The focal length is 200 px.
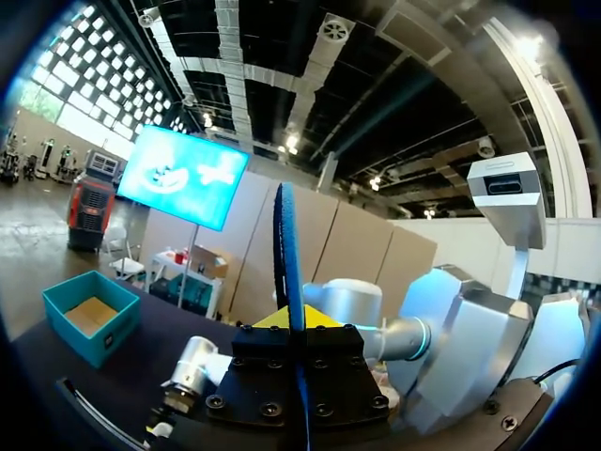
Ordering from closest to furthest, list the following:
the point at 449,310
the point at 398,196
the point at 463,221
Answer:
the point at 449,310, the point at 463,221, the point at 398,196

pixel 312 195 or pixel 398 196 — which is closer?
pixel 312 195

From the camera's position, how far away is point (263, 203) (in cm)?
220.7

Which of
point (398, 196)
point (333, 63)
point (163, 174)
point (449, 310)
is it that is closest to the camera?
point (449, 310)

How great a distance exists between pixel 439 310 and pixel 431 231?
295.1cm

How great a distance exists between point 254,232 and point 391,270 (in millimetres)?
1750

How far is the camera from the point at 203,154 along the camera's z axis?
135.0 centimetres

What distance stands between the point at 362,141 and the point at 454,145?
320.2cm

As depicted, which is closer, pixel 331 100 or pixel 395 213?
pixel 331 100

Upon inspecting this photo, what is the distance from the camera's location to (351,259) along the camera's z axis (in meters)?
2.263

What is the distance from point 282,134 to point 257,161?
1.764 m

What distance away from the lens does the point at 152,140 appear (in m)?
1.178

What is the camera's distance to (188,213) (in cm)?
137.1

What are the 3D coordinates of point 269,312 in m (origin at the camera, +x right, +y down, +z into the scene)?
(-0.347, 0.982, 2.213)

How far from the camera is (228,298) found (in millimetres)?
2196

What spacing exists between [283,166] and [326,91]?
14.258 ft

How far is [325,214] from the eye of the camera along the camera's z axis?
2214mm

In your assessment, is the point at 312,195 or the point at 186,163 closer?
the point at 186,163

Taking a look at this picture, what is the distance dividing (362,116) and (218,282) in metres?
6.233

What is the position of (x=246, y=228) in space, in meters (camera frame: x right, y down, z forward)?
(-0.596, -0.014, 2.202)

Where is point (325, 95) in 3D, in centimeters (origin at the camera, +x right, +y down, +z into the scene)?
(82.1, -420.2, 513.9)

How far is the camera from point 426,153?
531.4 cm

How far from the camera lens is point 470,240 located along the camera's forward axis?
186.9 cm
